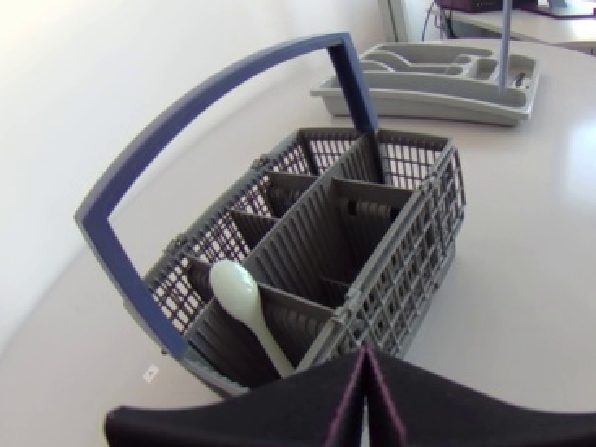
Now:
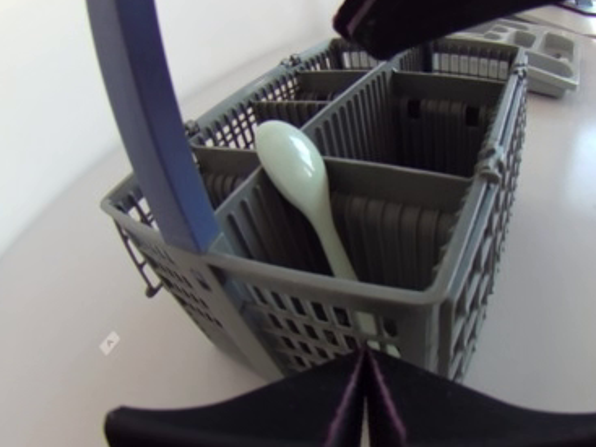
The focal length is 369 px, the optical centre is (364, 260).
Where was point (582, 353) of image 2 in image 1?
[501, 363]
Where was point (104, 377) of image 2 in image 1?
[149, 400]
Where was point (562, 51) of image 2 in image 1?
[525, 70]
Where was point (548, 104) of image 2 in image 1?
[502, 136]
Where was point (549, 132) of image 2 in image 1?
[503, 163]
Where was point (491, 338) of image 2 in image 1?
[428, 355]
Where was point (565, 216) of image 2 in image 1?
[501, 248]
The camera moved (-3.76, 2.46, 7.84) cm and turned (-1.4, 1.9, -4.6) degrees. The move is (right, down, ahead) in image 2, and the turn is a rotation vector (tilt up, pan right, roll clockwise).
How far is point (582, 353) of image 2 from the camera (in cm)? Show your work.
Match in image 1: (501, 363)
Lens distortion: too large to triangulate
Depth ≈ 18.0 cm
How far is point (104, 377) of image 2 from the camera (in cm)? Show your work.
Match in image 1: (149, 400)
Lens distortion: too large to triangulate
Depth ≈ 20.6 cm
